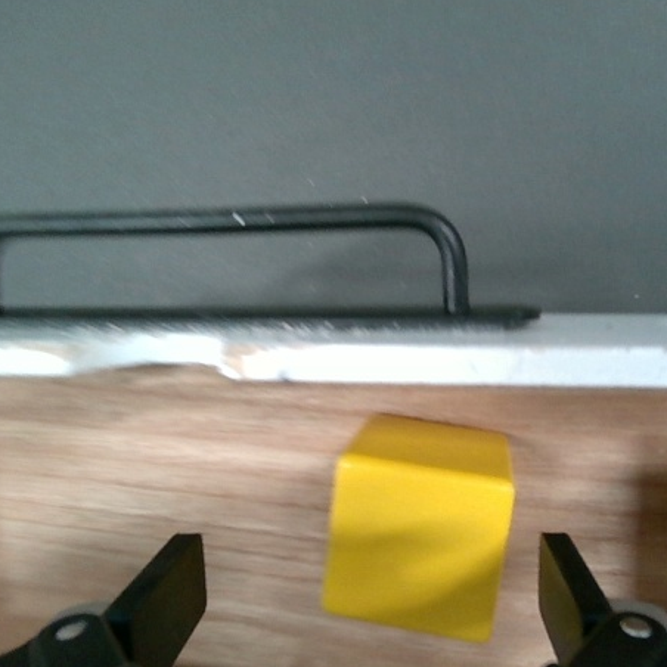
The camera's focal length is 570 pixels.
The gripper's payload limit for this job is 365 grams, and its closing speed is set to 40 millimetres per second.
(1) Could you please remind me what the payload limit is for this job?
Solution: The payload limit for this job is 365 grams.
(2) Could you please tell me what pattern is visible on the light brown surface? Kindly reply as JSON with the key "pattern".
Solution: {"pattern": "wood grain"}
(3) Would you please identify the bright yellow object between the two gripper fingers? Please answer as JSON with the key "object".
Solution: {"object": "block"}
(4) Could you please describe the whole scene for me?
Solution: A yellow block sits on a light brown surface with a wood grain, between the two dark fingers of a gripper. Beyond it is a dark grey panel with a pale, worn edge and a black bar shaped like a handle.
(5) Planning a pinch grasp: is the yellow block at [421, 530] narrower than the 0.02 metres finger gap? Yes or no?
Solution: No
